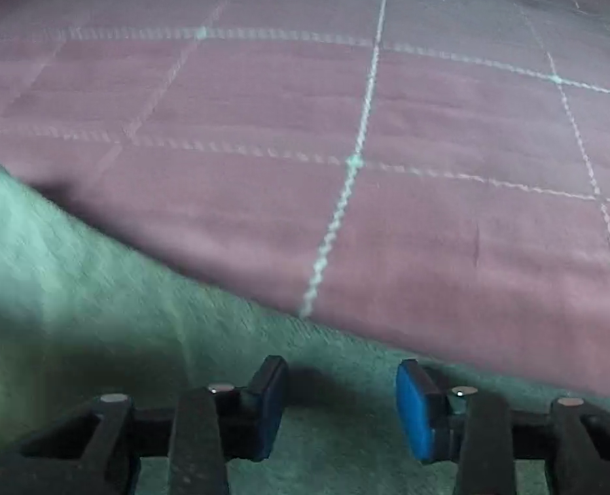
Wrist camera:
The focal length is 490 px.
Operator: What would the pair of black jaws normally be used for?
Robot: Grasping and holding objects
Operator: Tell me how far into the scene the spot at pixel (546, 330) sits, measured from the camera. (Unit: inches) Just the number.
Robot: 7.3
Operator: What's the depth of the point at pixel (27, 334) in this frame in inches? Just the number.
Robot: 6.8
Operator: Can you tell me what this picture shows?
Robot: A robot gripper's two open fingers are held over green fabric, with a pinkish cloth with a pale grid of lines beyond it.
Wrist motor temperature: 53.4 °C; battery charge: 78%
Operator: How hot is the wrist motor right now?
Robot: The wrist motor is at 53.4 °C.
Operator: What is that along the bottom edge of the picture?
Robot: A two-fingered gripper
